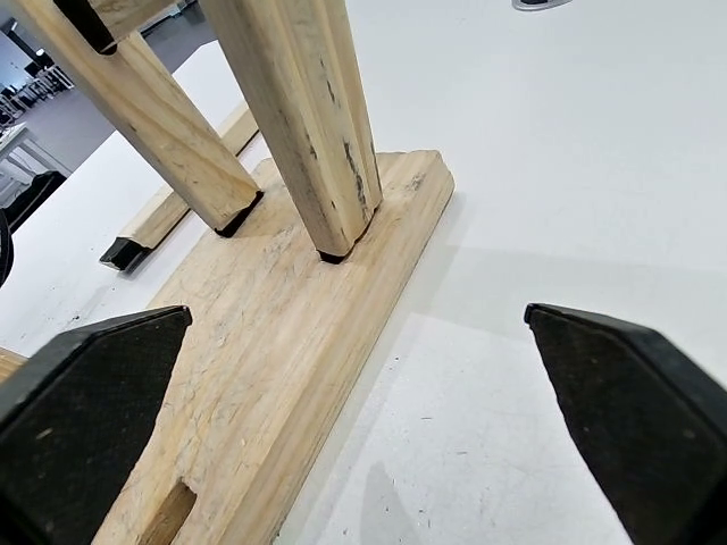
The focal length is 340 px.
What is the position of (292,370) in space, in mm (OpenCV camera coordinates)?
(-26, 30, 131)

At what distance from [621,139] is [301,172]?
0.143 meters

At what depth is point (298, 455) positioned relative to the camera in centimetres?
12.7

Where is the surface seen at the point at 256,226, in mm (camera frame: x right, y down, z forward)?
(-62, -39, 205)

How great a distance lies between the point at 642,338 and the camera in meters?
0.062

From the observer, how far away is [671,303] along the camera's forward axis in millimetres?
112

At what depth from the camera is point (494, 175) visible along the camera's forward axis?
0.175 meters

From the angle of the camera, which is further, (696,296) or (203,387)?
(203,387)

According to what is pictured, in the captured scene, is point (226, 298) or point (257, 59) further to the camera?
point (226, 298)

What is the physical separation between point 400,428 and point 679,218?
0.128 m

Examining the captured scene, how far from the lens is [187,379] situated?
154 mm

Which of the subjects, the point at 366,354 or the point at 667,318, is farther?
the point at 366,354

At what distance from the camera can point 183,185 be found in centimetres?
19.1

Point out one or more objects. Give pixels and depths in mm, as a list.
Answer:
- board [284,307]: 153 mm

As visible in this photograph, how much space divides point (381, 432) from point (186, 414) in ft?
0.263

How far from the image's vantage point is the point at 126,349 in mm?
74

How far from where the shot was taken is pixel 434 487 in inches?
4.49

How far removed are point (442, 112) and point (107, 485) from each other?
9.39 inches
